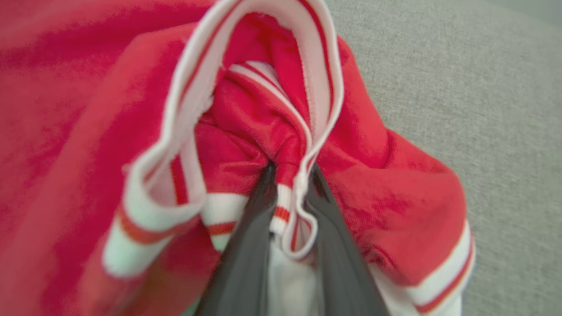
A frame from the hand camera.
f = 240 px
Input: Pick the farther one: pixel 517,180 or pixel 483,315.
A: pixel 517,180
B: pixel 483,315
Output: A
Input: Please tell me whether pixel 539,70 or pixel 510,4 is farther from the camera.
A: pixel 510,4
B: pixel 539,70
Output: A
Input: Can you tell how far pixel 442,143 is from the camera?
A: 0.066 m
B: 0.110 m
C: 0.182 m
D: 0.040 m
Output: B
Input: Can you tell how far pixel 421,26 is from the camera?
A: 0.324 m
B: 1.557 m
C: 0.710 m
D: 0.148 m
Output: D
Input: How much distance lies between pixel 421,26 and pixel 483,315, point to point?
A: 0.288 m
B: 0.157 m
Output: B
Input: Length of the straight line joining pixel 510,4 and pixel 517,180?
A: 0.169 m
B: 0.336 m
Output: A
